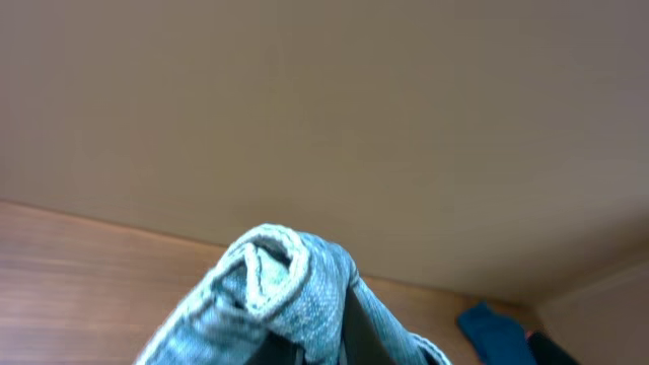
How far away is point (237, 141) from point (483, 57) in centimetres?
34.4

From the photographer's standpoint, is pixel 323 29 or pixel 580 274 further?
pixel 580 274

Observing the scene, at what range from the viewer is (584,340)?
0.84 meters

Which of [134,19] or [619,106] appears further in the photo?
[619,106]

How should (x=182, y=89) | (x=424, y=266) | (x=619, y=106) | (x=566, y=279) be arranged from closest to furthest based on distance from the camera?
(x=182, y=89) → (x=619, y=106) → (x=424, y=266) → (x=566, y=279)

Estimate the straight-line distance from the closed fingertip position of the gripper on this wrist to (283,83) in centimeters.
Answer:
35.7

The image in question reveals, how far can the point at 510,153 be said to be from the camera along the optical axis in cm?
51.7

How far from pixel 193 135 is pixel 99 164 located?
16.3cm

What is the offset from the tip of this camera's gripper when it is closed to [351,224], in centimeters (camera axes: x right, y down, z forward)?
(5.1, 4.7, 54.7)

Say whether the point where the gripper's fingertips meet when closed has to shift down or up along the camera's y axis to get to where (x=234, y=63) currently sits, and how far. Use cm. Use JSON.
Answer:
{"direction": "up", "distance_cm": 17.5}

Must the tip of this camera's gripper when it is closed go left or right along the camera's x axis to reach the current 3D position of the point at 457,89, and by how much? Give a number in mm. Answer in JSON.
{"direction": "right", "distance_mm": 174}

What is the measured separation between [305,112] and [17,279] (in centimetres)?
49.9

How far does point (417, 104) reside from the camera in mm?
443

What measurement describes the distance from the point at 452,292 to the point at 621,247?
0.39m

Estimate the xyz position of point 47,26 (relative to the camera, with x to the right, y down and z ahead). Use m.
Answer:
(-0.297, -0.167, 0.347)

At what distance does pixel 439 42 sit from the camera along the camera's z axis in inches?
14.97

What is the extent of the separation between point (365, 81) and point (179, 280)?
1.552 ft

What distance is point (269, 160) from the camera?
515 mm

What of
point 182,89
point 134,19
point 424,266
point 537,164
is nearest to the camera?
point 134,19

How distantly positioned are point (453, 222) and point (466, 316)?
331 mm

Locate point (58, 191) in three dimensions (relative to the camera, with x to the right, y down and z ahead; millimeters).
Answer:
(-440, 13, 536)

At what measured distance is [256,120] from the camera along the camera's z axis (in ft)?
1.48

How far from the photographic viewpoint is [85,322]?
48.7 cm

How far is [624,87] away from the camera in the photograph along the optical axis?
435 millimetres

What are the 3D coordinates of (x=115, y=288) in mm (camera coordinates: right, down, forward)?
(-347, 174, 538)

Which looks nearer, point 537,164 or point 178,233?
point 537,164

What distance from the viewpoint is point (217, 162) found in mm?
512
